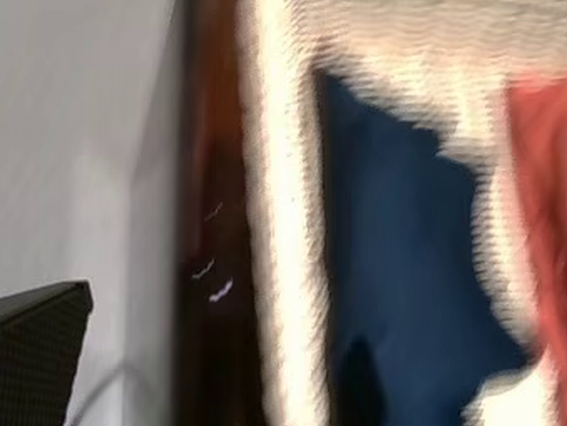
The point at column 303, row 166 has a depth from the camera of 28.7 centimeters.
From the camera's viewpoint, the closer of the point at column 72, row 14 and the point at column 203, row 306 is the point at column 203, row 306.
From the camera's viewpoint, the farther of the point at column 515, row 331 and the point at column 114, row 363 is the point at column 114, row 363.
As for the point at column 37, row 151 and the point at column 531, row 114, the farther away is the point at column 37, row 151.
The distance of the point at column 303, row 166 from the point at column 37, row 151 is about 50.4 centimeters.
